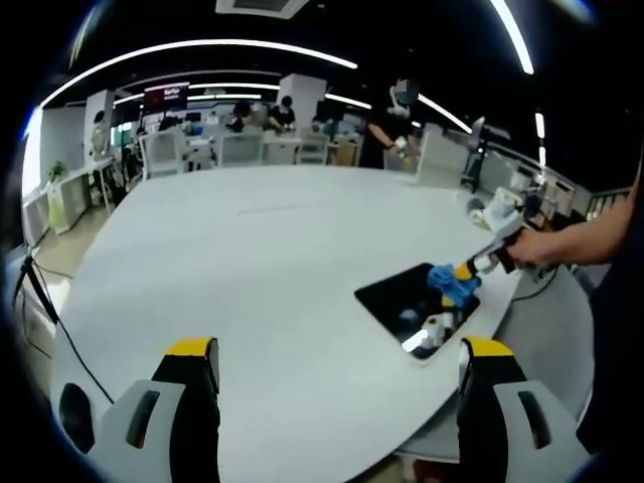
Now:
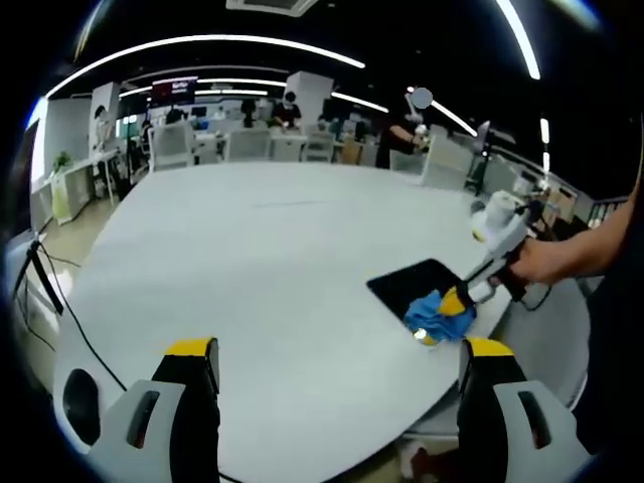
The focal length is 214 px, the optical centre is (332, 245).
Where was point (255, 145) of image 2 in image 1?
[247, 149]
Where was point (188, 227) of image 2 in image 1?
[175, 238]
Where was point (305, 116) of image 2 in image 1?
[299, 118]
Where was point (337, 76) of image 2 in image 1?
[330, 78]
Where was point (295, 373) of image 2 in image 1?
[276, 391]
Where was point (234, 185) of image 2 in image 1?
[224, 192]
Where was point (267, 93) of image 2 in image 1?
[260, 96]
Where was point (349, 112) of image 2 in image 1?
[343, 113]
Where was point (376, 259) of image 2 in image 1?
[367, 265]
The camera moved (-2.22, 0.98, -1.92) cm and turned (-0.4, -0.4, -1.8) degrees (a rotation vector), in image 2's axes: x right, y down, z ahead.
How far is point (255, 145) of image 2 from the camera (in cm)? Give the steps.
Same point in image 1: (247, 149)
Lens distortion: too large to triangulate
Depth ≈ 189.8 cm
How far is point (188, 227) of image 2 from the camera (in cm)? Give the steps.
Same point in image 1: (175, 238)
Lens distortion: too large to triangulate
Depth ≈ 41.8 cm
